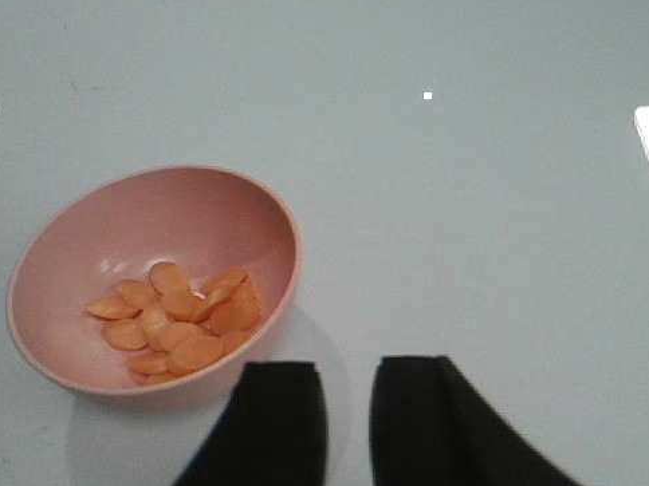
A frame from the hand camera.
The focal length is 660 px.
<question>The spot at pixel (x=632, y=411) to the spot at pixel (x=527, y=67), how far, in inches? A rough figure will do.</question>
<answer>11in</answer>
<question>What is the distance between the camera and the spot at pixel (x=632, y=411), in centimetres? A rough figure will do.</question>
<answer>30cm</answer>
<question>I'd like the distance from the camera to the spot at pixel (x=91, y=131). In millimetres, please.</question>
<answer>470mm</answer>
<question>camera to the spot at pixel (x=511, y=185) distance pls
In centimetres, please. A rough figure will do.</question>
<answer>40cm</answer>
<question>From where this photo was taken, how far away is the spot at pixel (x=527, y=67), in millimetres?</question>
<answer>481mm</answer>
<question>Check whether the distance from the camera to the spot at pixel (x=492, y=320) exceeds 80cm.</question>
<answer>no</answer>
